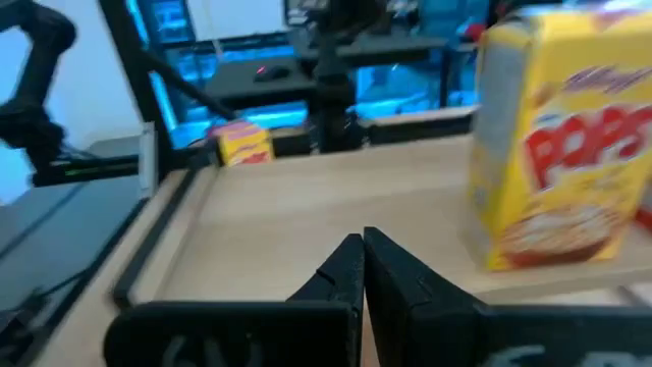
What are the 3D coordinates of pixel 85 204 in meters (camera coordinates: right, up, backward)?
(-0.461, -0.039, -0.610)

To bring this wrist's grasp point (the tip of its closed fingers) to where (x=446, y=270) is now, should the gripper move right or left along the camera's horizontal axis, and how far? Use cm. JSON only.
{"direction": "right", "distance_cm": 5.5}

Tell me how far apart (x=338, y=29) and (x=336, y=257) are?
39.8cm

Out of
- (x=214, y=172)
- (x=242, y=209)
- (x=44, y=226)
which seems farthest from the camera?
(x=44, y=226)

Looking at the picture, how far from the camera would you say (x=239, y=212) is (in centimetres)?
26.7

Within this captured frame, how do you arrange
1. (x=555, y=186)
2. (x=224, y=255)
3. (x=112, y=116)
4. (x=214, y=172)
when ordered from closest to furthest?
(x=555, y=186) < (x=224, y=255) < (x=214, y=172) < (x=112, y=116)

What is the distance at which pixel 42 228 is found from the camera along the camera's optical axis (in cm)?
54.7

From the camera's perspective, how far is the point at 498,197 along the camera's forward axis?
164mm

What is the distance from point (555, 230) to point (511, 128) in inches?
2.64

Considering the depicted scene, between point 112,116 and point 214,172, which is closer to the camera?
point 214,172

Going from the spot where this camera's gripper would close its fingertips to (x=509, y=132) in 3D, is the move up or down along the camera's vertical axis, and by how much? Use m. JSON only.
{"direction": "up", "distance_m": 0.041}

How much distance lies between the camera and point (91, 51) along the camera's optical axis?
8.726 feet

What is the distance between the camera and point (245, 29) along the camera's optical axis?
2970 mm

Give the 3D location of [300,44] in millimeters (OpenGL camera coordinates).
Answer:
(-125, 512, -1222)

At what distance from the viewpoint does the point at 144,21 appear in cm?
309.7

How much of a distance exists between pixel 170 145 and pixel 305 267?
577mm

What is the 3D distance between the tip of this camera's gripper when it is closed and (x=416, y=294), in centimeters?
4.6

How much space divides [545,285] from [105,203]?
686mm

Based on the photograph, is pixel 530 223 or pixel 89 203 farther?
pixel 89 203

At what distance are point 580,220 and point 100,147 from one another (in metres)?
3.644

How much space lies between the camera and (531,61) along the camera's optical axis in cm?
13.1

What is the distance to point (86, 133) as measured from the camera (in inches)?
116.46

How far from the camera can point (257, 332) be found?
0.036 m

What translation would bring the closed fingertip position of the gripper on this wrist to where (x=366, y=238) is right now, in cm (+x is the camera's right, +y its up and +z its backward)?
(-0.1, 0.3, 1.3)

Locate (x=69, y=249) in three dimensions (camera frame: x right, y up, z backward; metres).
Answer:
(-0.393, -0.098, -0.489)

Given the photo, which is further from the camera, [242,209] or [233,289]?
[242,209]

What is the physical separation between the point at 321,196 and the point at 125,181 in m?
0.579
